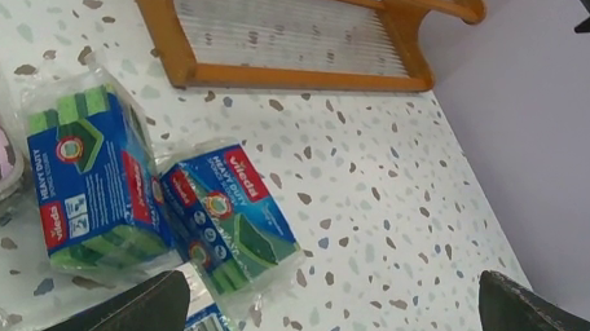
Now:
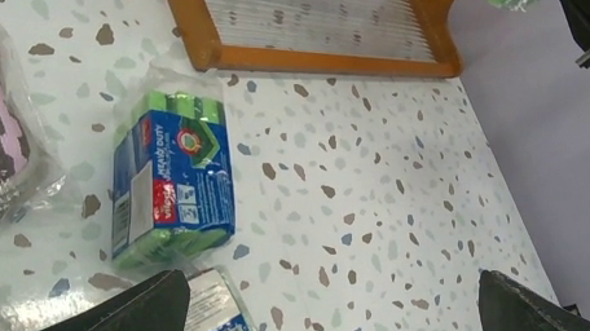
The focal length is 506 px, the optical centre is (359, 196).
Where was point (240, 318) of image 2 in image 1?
[214, 307]
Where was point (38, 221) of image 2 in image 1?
[23, 225]
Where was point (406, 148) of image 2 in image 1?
[382, 157]
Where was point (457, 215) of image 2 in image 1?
[434, 220]
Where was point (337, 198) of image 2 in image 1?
[313, 204]
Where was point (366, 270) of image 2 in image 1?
[344, 272]
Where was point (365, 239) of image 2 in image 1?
[342, 243]
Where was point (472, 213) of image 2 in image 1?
[449, 219]
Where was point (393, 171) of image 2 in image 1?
[369, 179]
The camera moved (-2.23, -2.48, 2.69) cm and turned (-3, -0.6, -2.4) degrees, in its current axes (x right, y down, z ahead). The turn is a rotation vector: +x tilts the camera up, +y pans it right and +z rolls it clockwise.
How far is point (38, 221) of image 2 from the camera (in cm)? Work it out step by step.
Same point in image 1: (23, 225)
Lens distortion: small
Without the rotation = (23, 225) rotated by (3, 0.6, 2.4) degrees = (31, 185)
Disparity in y = 185 - 221 = -36 px
Pixels from centre = 185 - 196 = -11 px
Depth = (focal length · move down - pixels from centre · move ahead) / disparity = (506 · (-2.48) - (-11) · 2.69) / (-36) = (-1254.88 - (-29.59)) / (-36) = -1225.29 / (-36) = 34.0 cm
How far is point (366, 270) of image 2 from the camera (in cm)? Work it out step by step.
Same point in image 1: (344, 272)
Lens distortion: small
Without the rotation = (344, 272) rotated by (3, 0.6, 2.4) degrees = (347, 245)
Disparity in y = 245 - 270 = -25 px
Pixels from centre = 245 - 196 = 49 px
Depth = (focal length · move down - pixels from centre · move ahead) / disparity = (506 · (-2.48) - 49 · 2.69) / (-25) = (-1254.88 - 131.81) / (-25) = -1386.69 / (-25) = 55.5 cm
